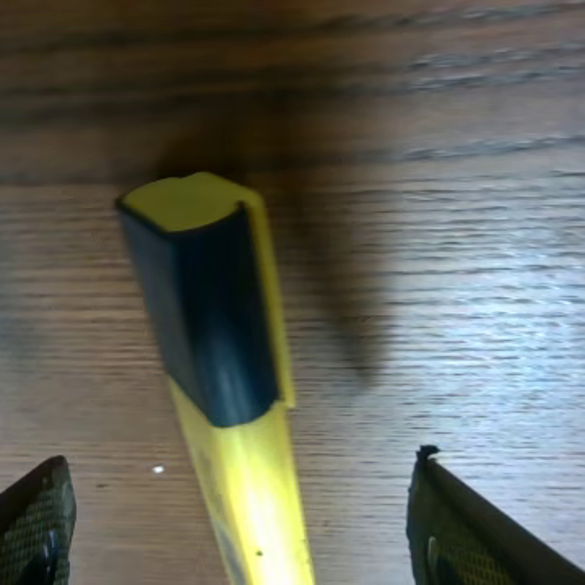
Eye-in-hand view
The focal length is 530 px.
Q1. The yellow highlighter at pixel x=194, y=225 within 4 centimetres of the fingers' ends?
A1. nope

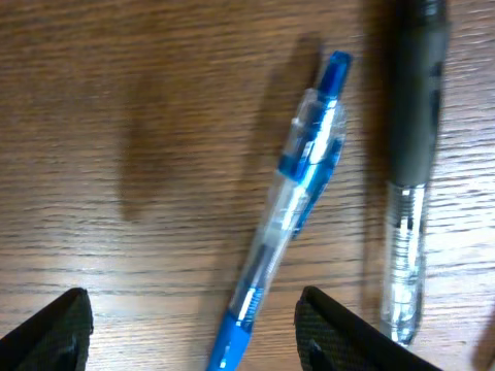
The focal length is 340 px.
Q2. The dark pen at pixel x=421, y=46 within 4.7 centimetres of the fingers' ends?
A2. nope

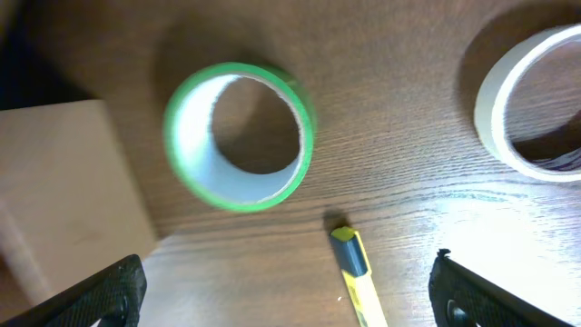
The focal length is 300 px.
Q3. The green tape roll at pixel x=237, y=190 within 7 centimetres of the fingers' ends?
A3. nope

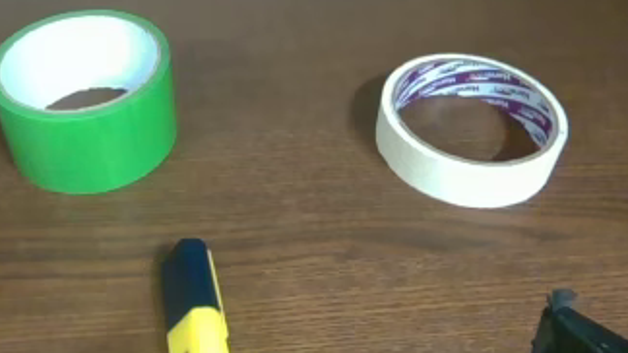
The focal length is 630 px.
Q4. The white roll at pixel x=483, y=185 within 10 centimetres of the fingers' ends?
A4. nope

